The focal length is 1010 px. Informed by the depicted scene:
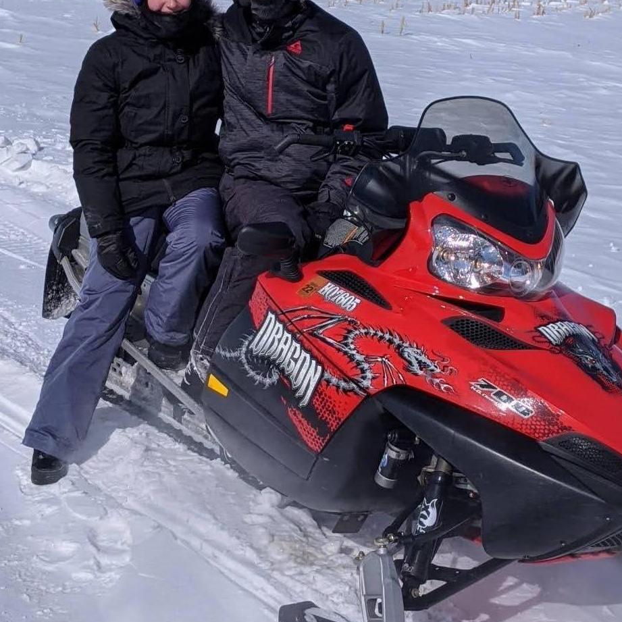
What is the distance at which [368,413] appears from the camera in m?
2.75

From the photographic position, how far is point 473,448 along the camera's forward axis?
2.44 metres

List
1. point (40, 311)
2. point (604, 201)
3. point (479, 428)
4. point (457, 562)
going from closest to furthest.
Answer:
point (479, 428), point (457, 562), point (40, 311), point (604, 201)

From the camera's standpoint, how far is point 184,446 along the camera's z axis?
3809 millimetres

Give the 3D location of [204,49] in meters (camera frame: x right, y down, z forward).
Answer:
(-0.38, -0.94, 3.66)

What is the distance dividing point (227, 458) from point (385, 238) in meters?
1.16

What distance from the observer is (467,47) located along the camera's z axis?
14.1 meters

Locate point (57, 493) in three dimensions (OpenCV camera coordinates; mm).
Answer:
(-848, 611, 3484)

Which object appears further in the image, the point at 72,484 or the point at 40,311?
the point at 40,311

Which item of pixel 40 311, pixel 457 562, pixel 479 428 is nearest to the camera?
pixel 479 428

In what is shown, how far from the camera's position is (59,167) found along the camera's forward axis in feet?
22.5

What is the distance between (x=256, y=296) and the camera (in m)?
3.25

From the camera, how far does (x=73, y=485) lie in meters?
3.54

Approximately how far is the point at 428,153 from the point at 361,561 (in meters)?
1.14

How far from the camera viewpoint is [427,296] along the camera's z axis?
2734mm

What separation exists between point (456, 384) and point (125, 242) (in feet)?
4.99

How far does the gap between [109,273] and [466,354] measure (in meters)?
1.57

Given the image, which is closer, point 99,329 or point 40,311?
point 99,329

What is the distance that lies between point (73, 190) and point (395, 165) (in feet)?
13.5

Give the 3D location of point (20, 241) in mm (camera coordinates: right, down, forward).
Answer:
(-1617, -390, 5794)

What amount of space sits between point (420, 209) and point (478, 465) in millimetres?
738

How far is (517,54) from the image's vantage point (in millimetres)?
13799

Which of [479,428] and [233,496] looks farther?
[233,496]
